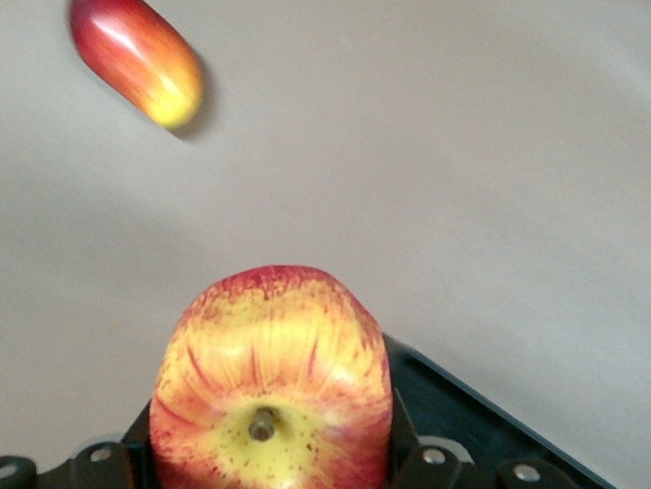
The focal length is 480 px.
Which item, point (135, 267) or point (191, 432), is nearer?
point (191, 432)

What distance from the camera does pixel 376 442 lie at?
123 millimetres

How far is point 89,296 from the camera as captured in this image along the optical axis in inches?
14.98

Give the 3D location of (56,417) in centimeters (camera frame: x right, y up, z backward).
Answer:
(-21.9, -14.1, -38.2)

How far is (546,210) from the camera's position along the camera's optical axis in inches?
15.34

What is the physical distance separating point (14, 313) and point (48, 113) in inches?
6.48

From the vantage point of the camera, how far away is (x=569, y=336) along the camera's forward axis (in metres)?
0.392

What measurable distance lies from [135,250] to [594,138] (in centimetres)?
37.9

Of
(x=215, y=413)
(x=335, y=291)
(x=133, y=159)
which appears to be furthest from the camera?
(x=133, y=159)

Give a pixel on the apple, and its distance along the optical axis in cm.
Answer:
[272,423], 12.2 cm

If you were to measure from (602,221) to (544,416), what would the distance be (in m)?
0.163

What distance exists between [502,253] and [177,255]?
26.0 centimetres

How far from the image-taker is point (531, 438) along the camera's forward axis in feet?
1.277

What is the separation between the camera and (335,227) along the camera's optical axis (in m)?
0.385

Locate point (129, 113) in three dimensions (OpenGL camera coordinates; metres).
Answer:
(-0.158, 0.105, -0.379)

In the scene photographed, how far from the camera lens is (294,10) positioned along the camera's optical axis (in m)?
0.382

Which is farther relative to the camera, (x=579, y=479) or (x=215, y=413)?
(x=579, y=479)

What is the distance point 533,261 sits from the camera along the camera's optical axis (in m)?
0.390
